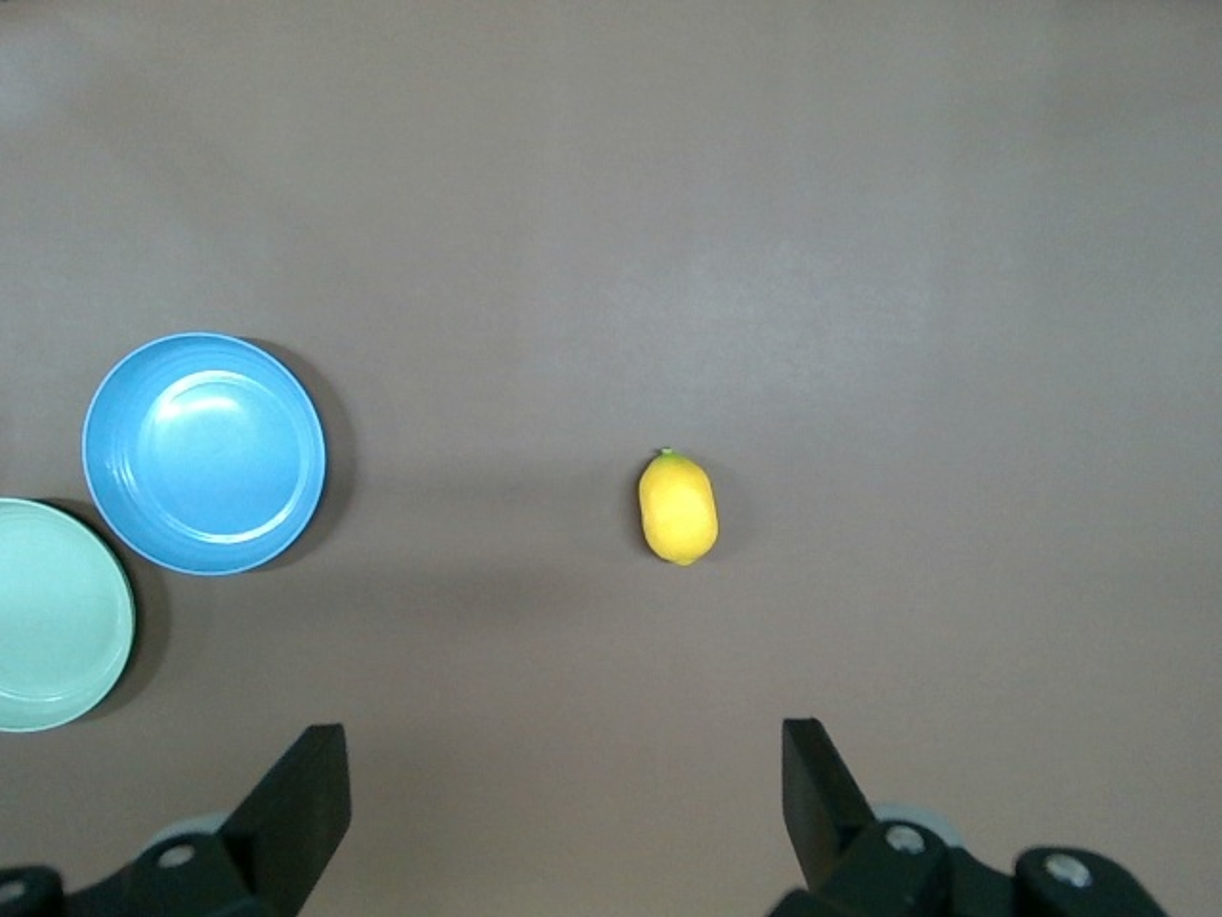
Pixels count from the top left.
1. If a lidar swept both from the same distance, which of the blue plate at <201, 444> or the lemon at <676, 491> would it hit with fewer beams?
the lemon
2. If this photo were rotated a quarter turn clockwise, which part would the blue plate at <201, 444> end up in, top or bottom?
top
